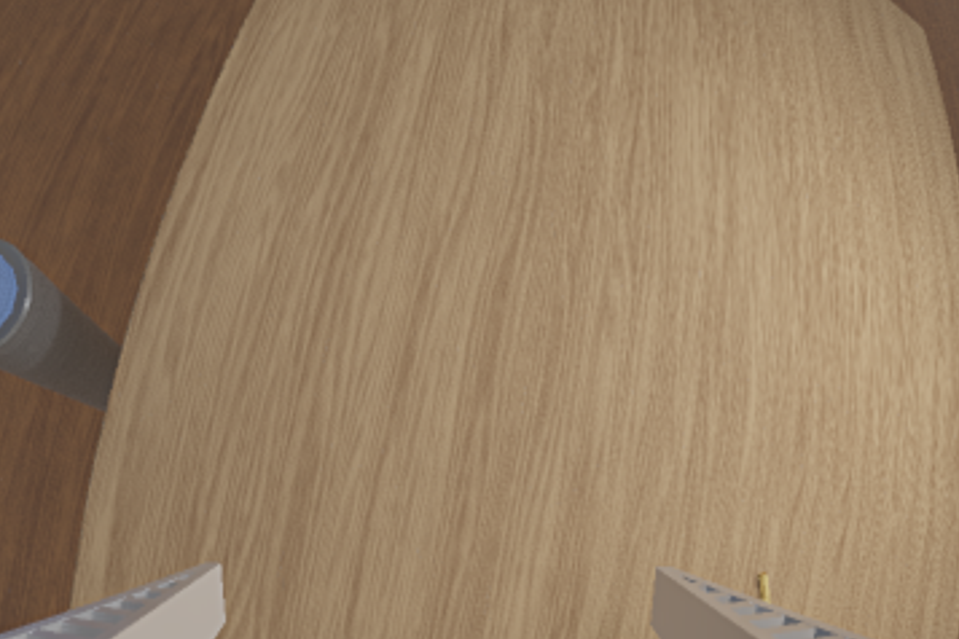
Q1. Along the approach direction, how far is the spot at (x=84, y=541) past the fingertips in m? Just the number.
A1. 0.26

Q2. TCP to the spot at (x=417, y=634), side/vertical/depth components in m?
A2. 0.02 left, 0.15 down, 0.32 forward

Q3. is the spot at (x=84, y=541) left of the jaws
A3. yes

Q4. How far must I translate sideways so my jaws align with the spot at (x=345, y=473) in m?
A4. 0.07 left

Q5. How far in the gripper's pointing direction does the spot at (x=345, y=473) lie beyond the fingertips in m? Just the number.
A5. 0.32

